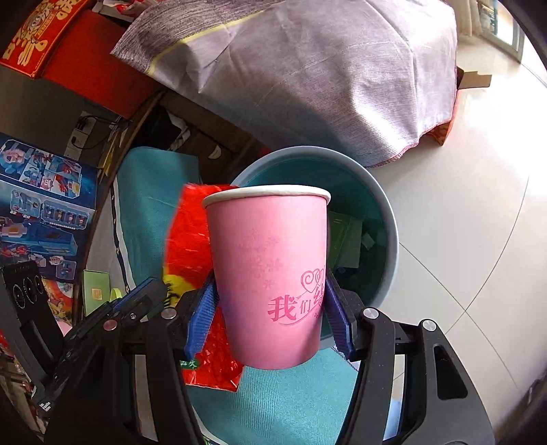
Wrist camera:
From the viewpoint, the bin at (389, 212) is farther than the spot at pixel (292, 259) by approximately 0.090 m.
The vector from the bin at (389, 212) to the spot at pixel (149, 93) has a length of 0.585 m.
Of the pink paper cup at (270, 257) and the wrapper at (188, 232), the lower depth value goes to the pink paper cup.
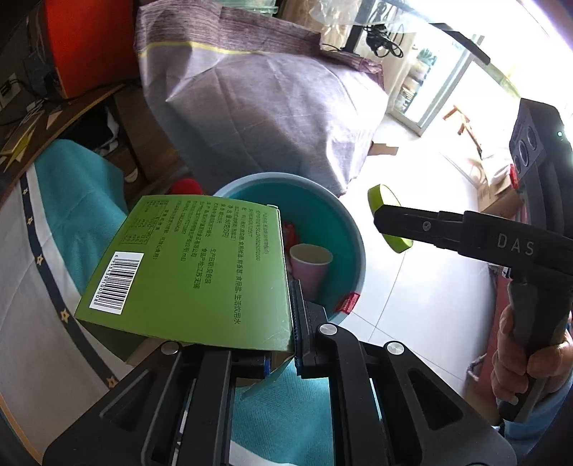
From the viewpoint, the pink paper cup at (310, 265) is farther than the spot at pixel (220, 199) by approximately 0.196 m.
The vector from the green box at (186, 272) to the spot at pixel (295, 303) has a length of 0.049 m.
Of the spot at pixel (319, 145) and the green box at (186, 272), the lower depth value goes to the green box at (186, 272).
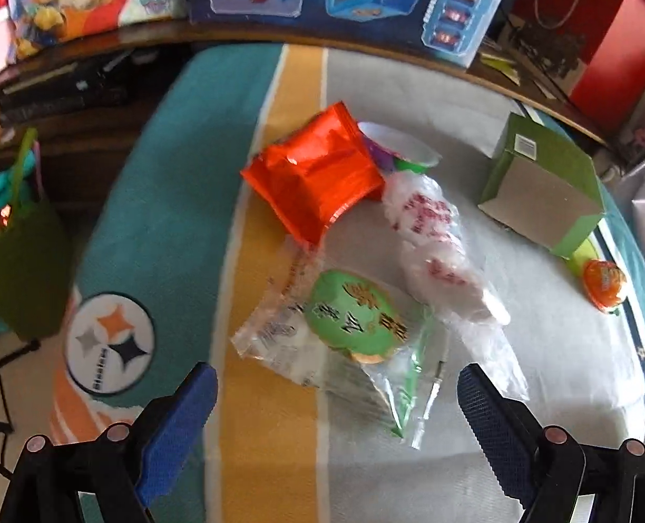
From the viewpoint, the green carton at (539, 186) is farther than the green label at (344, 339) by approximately 0.058 m.
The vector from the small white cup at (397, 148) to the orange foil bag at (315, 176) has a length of 0.087 m.
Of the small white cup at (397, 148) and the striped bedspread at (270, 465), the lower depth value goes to the striped bedspread.
